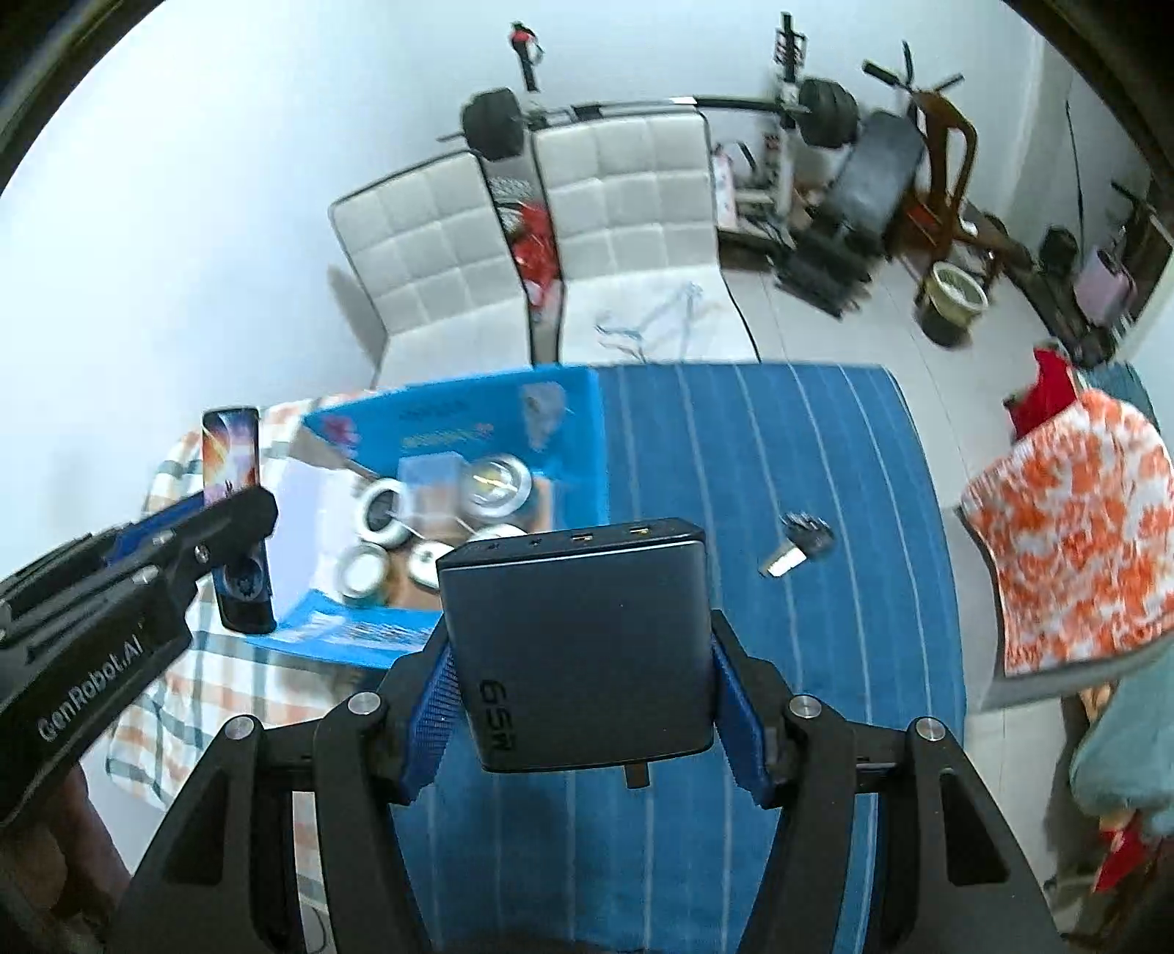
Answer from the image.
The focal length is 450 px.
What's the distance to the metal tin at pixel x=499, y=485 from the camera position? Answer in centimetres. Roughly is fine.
40 centimetres

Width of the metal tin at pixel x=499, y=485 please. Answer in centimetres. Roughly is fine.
7 centimetres

